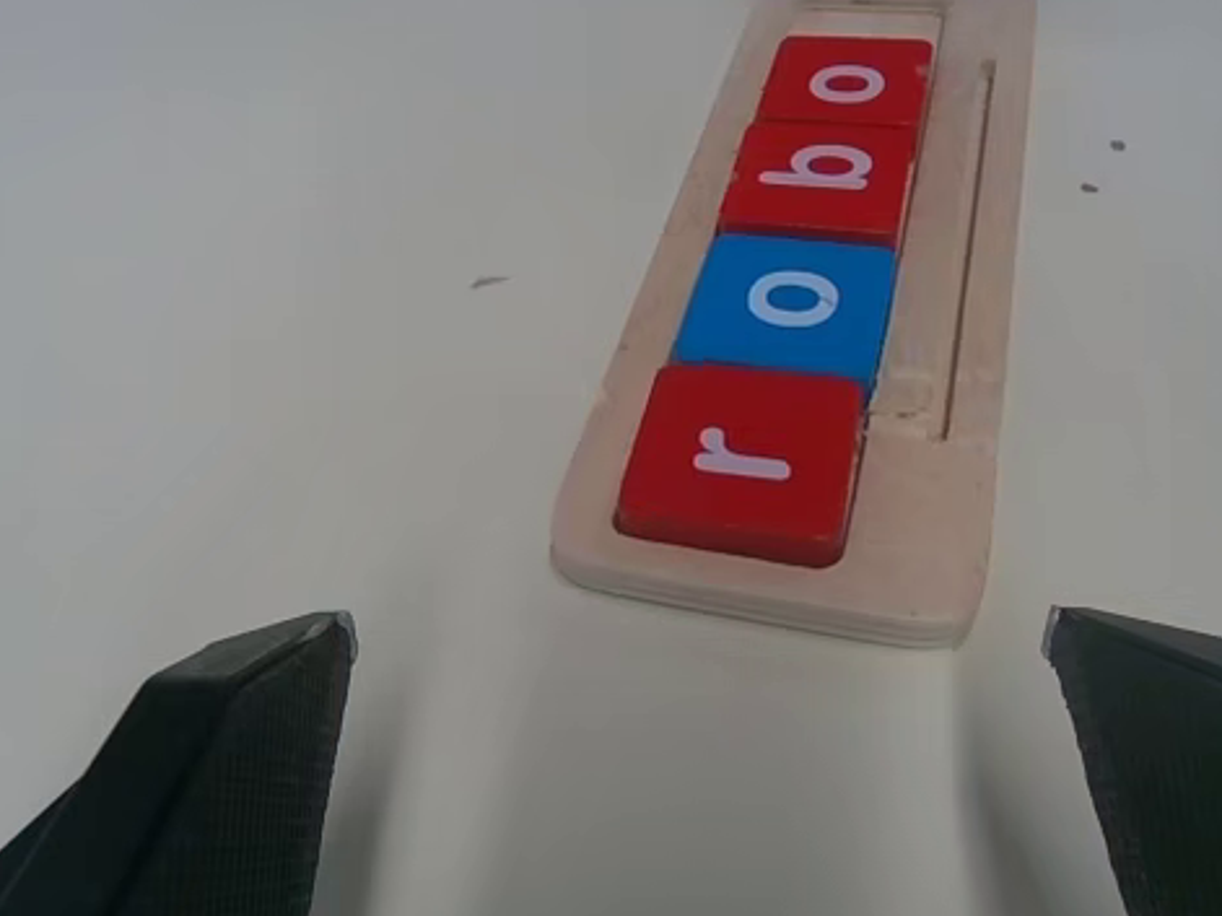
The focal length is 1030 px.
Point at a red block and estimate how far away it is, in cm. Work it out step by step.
Pixel: (743, 455)
Endpoints: (636, 443), (854, 476)
Apparent size = sqrt((854 - 636)^2 + (476 - 443)^2) = 220 px
Actual size ≈ 3.0 cm
Depth = focal length * actual size / apparent size = 1030 * 3.0 / 220 = 14.0 cm
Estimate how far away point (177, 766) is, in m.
0.069
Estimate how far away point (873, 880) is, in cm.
11.8
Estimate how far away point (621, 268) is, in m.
0.185
